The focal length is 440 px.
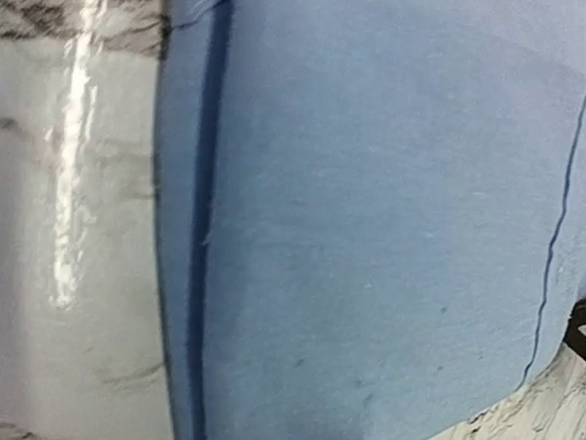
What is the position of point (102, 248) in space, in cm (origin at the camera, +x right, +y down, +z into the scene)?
(-3.2, 0.4, 6.9)

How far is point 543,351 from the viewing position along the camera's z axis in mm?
180

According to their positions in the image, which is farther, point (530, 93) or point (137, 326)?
point (530, 93)

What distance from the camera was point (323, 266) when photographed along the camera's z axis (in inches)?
3.49

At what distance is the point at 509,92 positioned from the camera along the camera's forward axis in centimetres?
11.6

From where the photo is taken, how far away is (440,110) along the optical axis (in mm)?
99

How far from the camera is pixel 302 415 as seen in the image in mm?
92

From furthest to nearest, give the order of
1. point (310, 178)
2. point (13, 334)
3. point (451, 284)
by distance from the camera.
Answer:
point (451, 284), point (310, 178), point (13, 334)

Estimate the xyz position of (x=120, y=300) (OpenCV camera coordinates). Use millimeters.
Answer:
(-30, 13, 72)

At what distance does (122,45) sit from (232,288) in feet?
0.15

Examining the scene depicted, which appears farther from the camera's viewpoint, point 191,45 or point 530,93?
point 530,93

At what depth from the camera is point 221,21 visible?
7.1 cm

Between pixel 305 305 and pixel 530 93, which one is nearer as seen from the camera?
pixel 305 305

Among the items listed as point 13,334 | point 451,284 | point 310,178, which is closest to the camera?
point 13,334

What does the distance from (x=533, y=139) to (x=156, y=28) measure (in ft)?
0.39

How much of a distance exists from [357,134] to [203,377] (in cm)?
5.6

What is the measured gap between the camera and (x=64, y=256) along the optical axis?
0.07 metres

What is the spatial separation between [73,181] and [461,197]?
0.09 metres

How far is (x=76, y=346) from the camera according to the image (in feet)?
0.22

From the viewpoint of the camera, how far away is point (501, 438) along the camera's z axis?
7.16 inches

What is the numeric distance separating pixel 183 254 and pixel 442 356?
0.09 meters

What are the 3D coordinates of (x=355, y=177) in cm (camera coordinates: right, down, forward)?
(1.3, -0.9, 8.9)

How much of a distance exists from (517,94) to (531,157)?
2.4 cm
